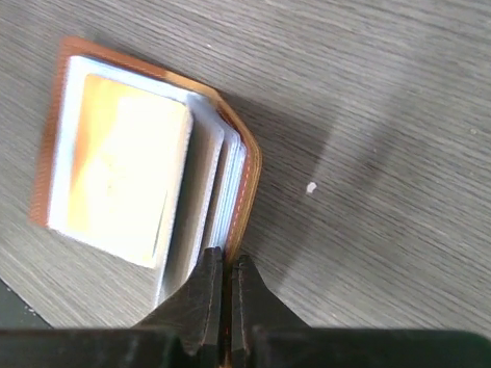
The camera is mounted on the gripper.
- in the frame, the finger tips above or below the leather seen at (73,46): below
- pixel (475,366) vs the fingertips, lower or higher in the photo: lower
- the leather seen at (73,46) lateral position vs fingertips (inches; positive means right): -3.4
